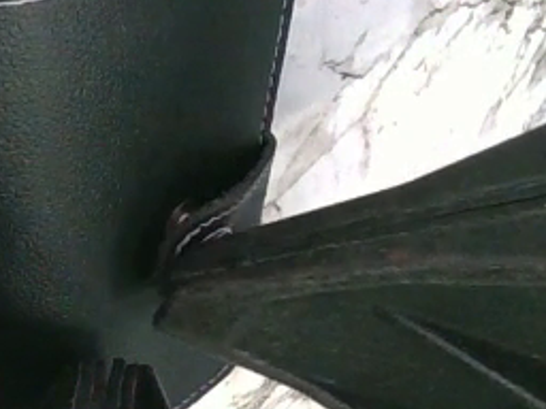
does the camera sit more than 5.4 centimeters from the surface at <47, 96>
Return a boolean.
true
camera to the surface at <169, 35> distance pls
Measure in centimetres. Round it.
12
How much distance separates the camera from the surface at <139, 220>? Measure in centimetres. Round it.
14
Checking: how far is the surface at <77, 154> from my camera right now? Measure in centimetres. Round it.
12
